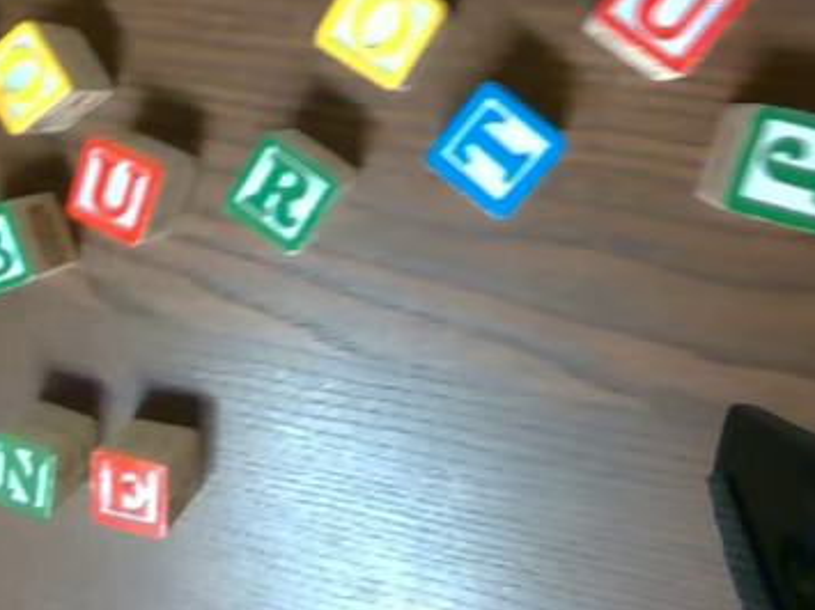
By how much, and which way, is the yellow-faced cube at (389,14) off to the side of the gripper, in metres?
Right: 0.022 m.
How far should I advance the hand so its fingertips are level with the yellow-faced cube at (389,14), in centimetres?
15.5 cm.
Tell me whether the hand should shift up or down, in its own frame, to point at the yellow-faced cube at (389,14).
Up.
